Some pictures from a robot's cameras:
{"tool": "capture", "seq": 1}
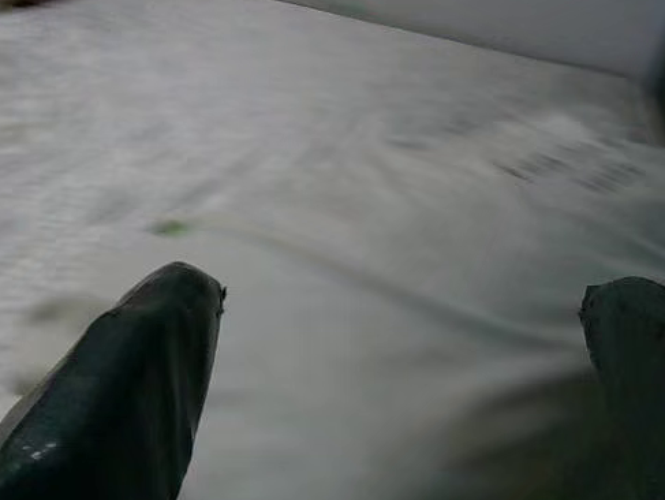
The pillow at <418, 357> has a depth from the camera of 278 millimetres.
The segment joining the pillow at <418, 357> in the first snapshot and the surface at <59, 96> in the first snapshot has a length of 759 millimetres.
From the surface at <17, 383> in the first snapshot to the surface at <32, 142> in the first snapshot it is 403 millimetres.
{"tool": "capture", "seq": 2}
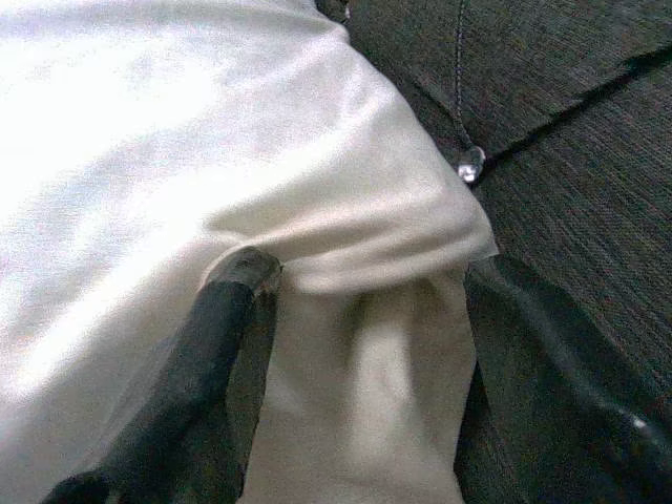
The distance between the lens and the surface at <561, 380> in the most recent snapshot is 62 millimetres.
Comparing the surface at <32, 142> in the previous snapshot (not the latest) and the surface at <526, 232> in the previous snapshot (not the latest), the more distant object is the surface at <32, 142> in the previous snapshot (not the latest).
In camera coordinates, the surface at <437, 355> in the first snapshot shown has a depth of 280 millimetres.
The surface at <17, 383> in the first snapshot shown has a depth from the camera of 415 millimetres.
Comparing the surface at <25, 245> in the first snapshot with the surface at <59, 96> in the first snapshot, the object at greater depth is the surface at <59, 96> in the first snapshot.
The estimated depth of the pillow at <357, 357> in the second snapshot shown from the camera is 119 millimetres.
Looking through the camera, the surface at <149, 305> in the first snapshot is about 80 millimetres away.
